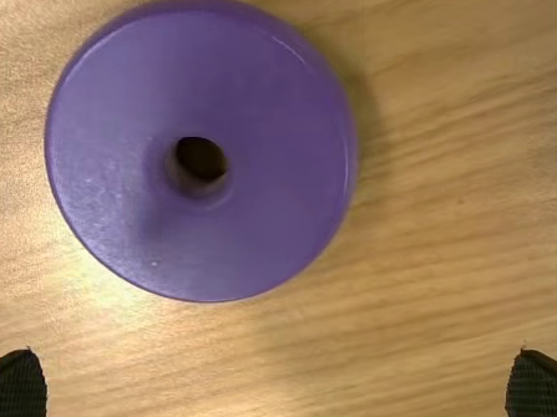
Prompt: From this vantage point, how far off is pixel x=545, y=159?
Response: about 13.4 centimetres

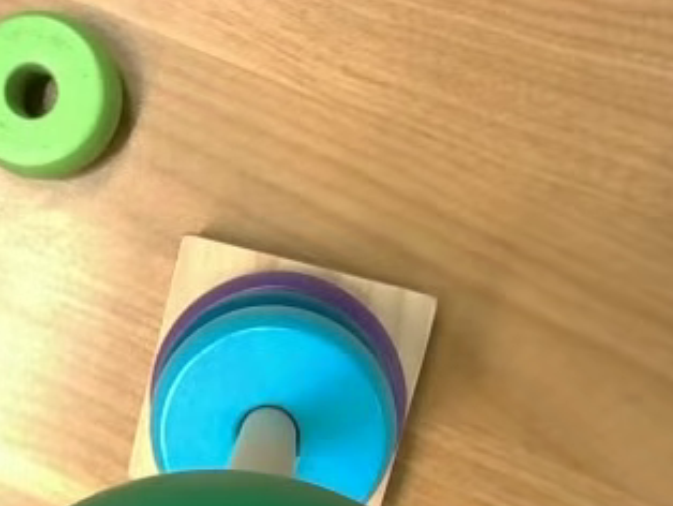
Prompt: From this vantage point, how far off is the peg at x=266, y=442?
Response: about 18.2 centimetres

